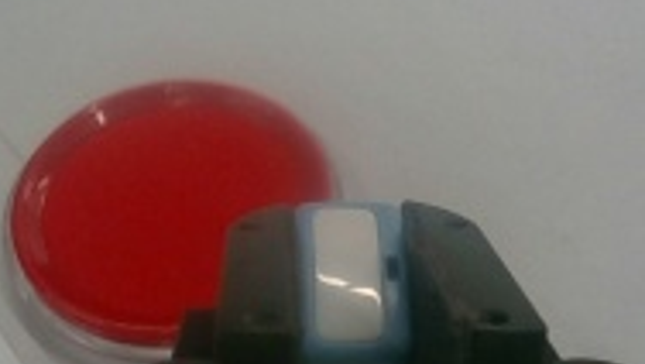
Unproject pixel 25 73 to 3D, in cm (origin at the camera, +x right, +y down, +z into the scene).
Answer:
(-8.9, -3.2, 22.1)

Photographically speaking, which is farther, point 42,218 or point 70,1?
point 70,1

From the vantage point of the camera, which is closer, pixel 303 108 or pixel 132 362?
pixel 132 362

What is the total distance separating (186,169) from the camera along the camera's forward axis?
0.18 metres

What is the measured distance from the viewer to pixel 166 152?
0.610 ft

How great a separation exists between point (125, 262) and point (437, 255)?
0.322 feet

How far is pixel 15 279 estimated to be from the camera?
0.18 metres

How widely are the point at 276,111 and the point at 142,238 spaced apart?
1.87 inches

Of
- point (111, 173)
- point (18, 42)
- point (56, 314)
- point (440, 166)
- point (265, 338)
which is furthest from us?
point (18, 42)

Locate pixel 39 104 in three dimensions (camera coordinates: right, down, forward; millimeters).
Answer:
(-82, -22, 213)

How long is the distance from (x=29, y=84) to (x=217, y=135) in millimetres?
69

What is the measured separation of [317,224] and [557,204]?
0.376 ft

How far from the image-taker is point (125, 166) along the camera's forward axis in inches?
7.21

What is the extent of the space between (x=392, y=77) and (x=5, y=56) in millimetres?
118

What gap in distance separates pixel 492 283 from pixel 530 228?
0.11 meters

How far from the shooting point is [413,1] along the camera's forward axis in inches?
9.58

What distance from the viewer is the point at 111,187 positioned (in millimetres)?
179

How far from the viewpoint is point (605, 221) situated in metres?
0.19

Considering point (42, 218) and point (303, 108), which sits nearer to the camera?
point (42, 218)

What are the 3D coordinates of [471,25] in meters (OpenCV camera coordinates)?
(0.046, -0.048, 0.237)

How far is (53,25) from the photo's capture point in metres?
0.23

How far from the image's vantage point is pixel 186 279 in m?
0.16

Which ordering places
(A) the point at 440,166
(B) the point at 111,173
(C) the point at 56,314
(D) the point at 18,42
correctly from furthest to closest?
(D) the point at 18,42
(A) the point at 440,166
(B) the point at 111,173
(C) the point at 56,314
